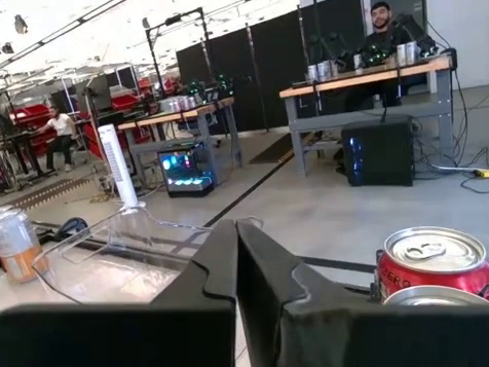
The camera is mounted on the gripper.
* **in-hand camera vertical offset from the tool axis to the red can at <429, 255> (inches):** down 2.3
* **sideways offset of the red can at <429, 255> from fingertips (inches):** right 5.1
* **the red can at <429, 255> offset from the jaw tips along pointing direction (inches):** 3.1
